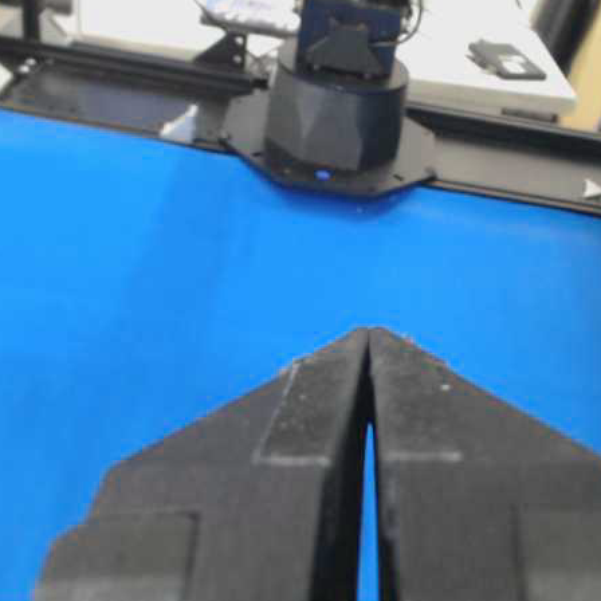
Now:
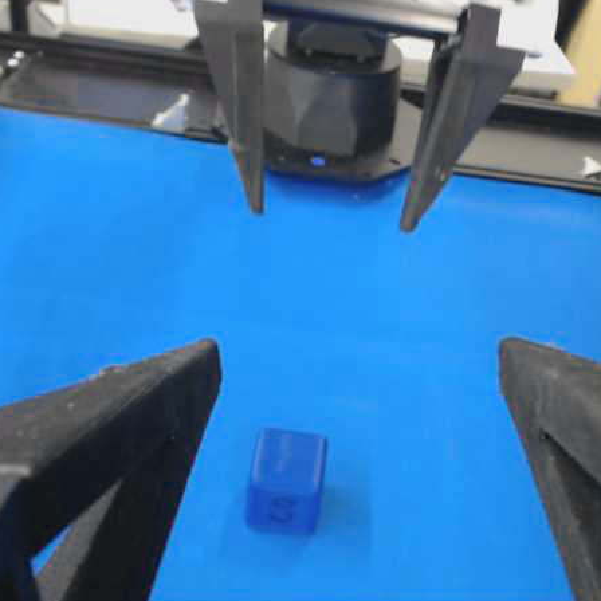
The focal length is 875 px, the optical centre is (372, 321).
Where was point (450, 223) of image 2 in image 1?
[451, 240]
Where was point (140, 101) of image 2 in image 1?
[149, 110]
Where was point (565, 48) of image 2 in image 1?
[567, 73]
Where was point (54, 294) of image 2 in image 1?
[59, 296]
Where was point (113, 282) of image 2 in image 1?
[118, 286]
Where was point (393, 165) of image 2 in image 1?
[397, 181]
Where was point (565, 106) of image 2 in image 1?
[565, 130]
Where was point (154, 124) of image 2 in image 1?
[163, 133]
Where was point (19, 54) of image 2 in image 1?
[30, 61]
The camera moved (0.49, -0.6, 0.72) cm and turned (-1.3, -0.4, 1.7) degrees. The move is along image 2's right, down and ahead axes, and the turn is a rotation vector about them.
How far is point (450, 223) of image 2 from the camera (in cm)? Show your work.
Match in image 1: (451, 240)
Lens distortion: small
Corrected for the turn = (451, 240) rotated by (1.3, 0.4, -1.7) degrees = (455, 217)
Disparity in y = 217 - 223 = -6 px, too small to triangulate
Depth ~ 72.3 cm
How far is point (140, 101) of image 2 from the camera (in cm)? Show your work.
Match in image 1: (149, 110)
Lens distortion: small
Corrected for the turn = (149, 110) rotated by (1.3, 0.4, -1.7) degrees = (148, 96)
Disparity in x = 148 - 140 = 8 px, too small to triangulate
Depth ~ 82.2 cm
